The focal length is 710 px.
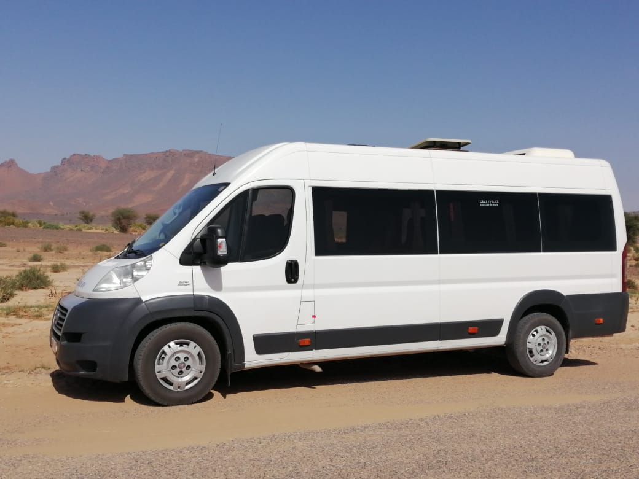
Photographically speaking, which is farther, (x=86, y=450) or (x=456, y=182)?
(x=456, y=182)

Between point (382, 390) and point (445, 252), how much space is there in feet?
5.73

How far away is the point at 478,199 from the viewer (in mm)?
8539

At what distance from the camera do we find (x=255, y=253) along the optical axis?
7.28 meters

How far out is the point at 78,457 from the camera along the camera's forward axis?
5.32m

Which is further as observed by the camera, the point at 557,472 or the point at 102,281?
the point at 102,281

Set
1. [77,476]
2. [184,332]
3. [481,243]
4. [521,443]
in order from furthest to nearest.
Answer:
[481,243] → [184,332] → [521,443] → [77,476]

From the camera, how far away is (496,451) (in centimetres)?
559

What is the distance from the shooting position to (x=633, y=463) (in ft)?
17.6

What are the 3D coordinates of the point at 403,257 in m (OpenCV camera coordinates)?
(0.95, 0.20, 7.98)

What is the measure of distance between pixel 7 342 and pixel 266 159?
18.4ft

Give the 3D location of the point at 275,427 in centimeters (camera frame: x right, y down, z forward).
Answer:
(-39, 168, 632)

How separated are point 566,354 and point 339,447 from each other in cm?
625

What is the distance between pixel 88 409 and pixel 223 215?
7.54 ft

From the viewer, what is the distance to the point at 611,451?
5.62m

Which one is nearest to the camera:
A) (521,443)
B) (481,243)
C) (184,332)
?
(521,443)

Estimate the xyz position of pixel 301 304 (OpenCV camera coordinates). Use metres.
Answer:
(-0.18, 0.68, 7.45)

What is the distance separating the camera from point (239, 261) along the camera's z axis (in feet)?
23.6

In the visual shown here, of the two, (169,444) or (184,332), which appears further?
(184,332)

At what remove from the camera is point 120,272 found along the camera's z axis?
6.86 meters

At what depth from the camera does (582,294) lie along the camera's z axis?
29.6ft

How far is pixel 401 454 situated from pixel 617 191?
5759mm

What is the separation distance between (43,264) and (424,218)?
22755mm
